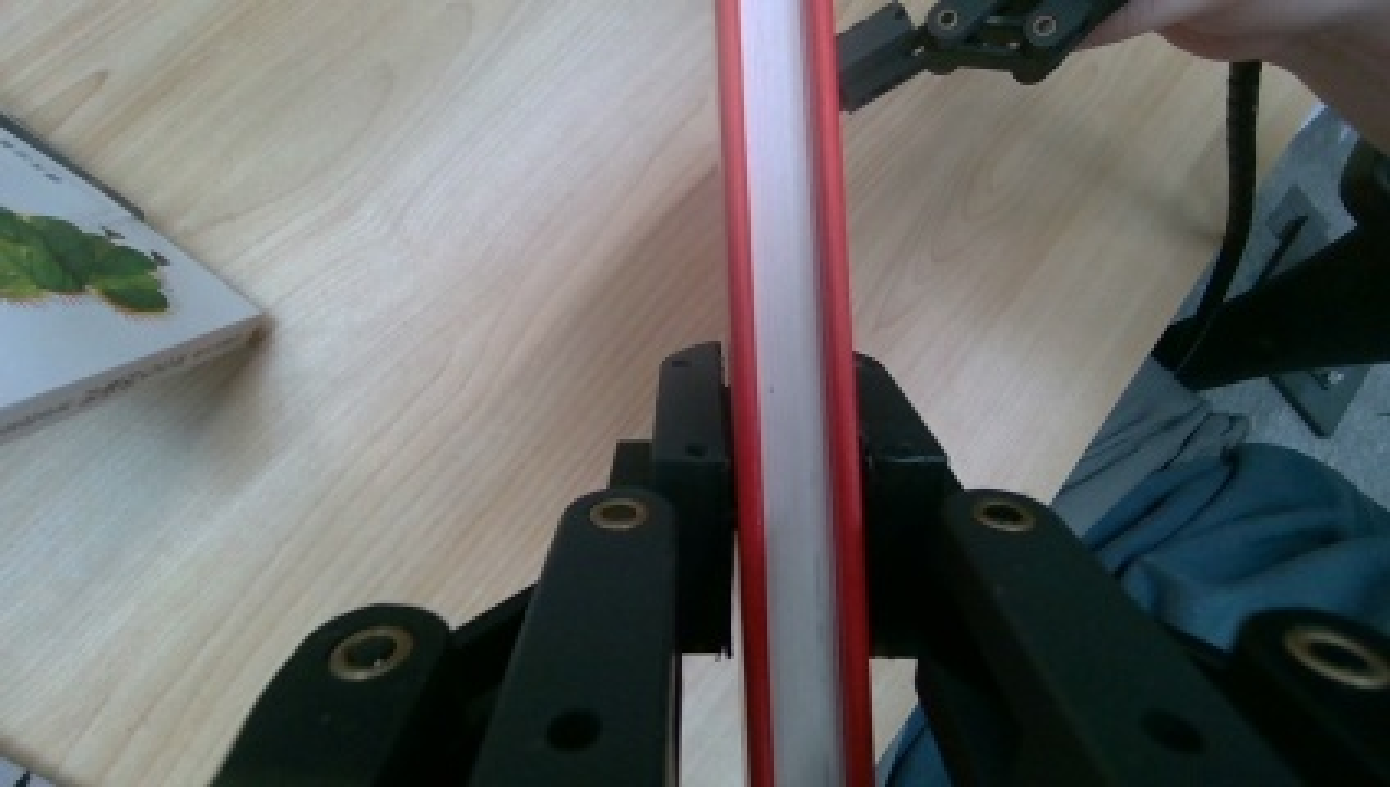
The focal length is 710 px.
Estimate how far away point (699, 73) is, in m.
0.32
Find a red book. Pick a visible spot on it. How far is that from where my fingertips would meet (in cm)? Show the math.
Where the fingertips would meet: pixel (759, 434), depth ~ 11.2 cm
Red book: pixel (804, 601), depth ~ 7.5 cm
Ahead = object depth - fingertip depth = 7.5 - 11.2 = -3.7 cm
Right of the fingertips ~ 0.1 cm
Down from the fingertips ~ 1.6 cm
Distance = sqrt(ahead**2 + right**2 + down**2) = sqrt((-3.7)**2 + 0.1**2 + 1.6**2) = 4.0 cm
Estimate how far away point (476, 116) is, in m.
0.29
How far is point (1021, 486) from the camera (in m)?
0.35
